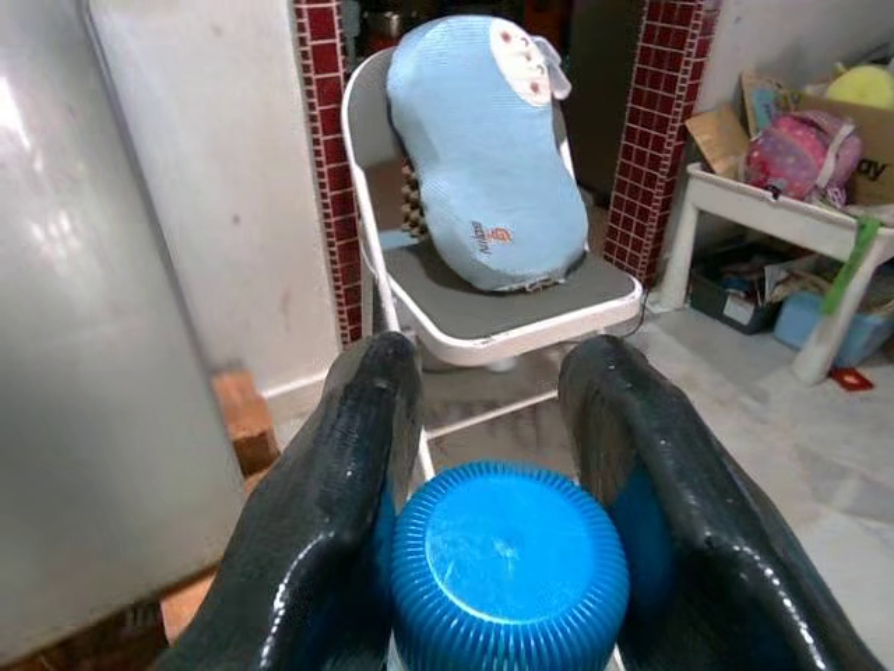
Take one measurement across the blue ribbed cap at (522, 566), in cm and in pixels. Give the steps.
Real size ≈ 2.7 cm
Edge pixels: (391, 566), (626, 566)
Apparent size = 626 - 391 = 235 px
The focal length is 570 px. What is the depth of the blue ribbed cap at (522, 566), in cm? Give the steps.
Depth = focal length × real size / apparent size = 570 × 2.7 / 235 = 6.5 cm
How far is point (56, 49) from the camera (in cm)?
42.9
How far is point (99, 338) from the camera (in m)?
0.545
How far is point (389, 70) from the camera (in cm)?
93.3
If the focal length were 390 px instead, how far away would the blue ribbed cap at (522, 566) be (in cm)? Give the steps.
Depth = focal length × real size / apparent size = 390 × 2.7 / 235 = 4.5 cm
